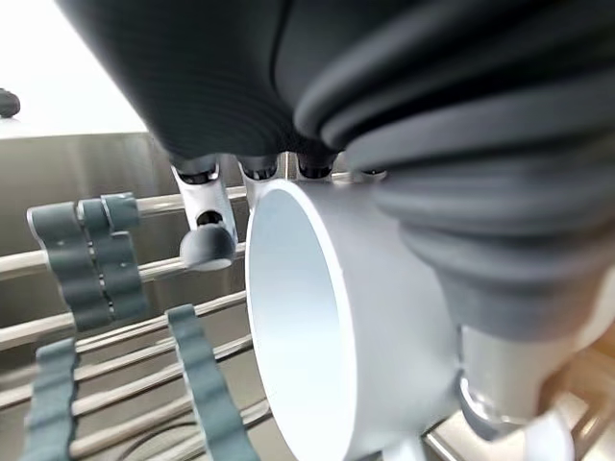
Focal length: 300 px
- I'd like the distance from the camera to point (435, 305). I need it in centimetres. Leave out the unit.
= 8.0
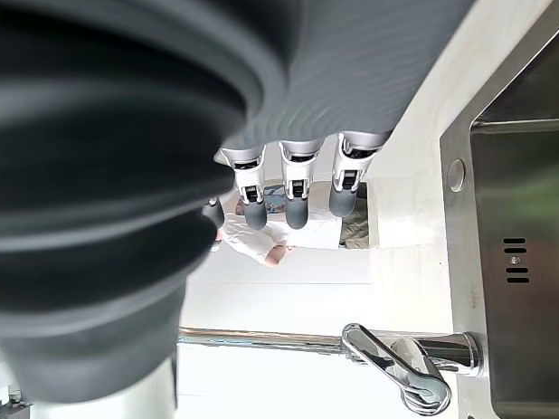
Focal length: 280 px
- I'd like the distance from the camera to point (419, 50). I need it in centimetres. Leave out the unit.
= 7.0
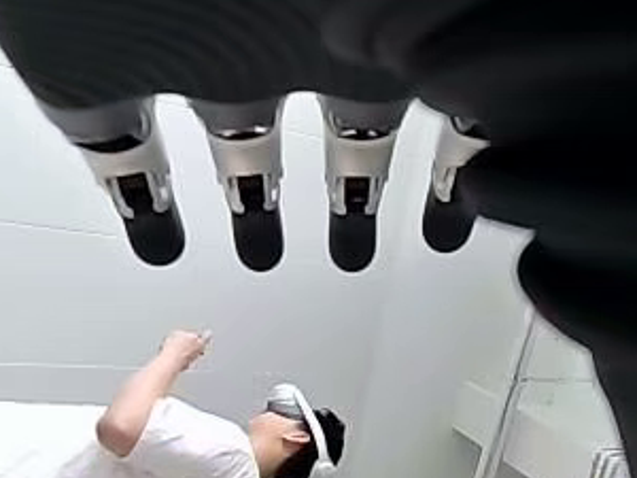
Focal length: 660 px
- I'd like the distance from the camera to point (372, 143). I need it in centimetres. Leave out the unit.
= 15.5
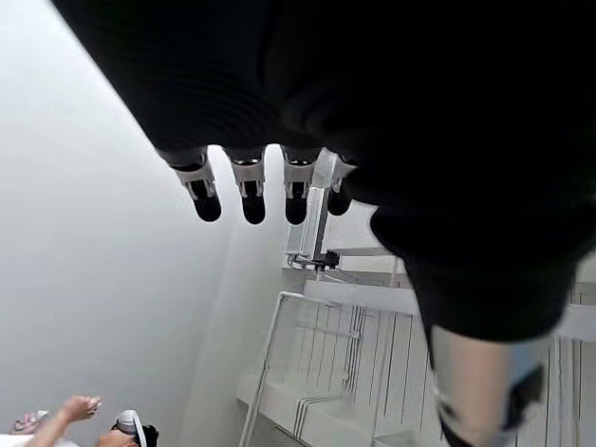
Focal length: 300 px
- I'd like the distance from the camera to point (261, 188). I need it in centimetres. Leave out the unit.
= 19.2
